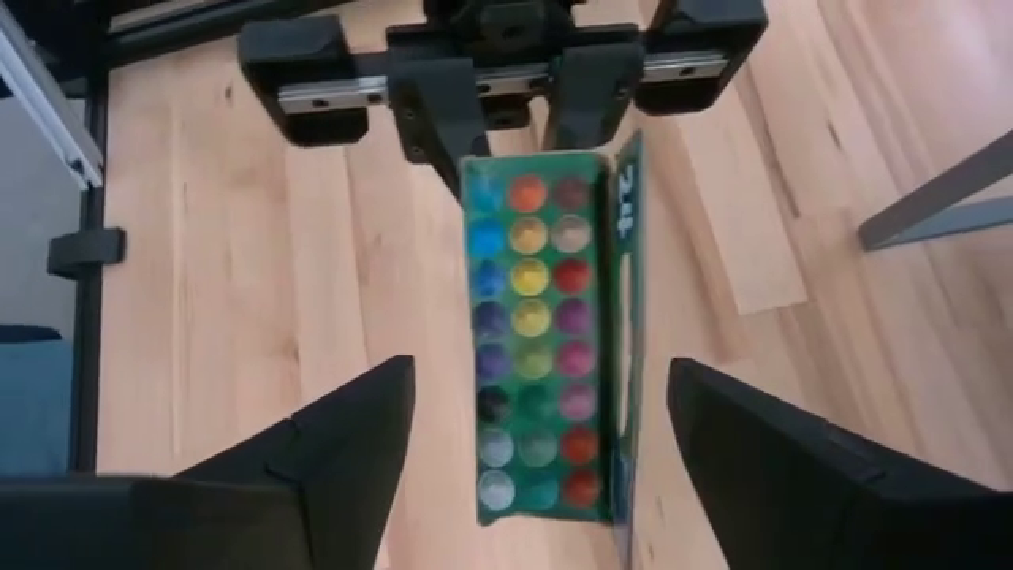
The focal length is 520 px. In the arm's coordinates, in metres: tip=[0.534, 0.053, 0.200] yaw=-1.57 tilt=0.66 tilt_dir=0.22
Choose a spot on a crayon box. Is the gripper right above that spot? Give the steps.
Crayon box: pixel (540, 342)
Where the gripper would land: (553, 378)
Offset right in the picture ≈ -0.003 m
Offset up in the picture ≈ 0.008 m
Picture right, in the arm's axes = (cos(yaw), sin(yaw)) = (cos(-1.57), sin(-1.57)) = (0.001, -1.000)
Picture up, in the arm's axes = (-sin(yaw), cos(yaw)) = (1.000, 0.001)
Move = offset right × picture right + offset up × picture up = -0.003 × (0.001, -1.000) + 0.008 × (1.000, 0.001) = (0.008, 0.003) m
New position = tip + move = (0.534, 0.053) + (0.008, 0.003) = (0.542, 0.056) m
Distance to move = √(0.008² + 0.003²) = 0.009 m
Lined up (within 0.02 m)? 0.009 < 0.02, so yes
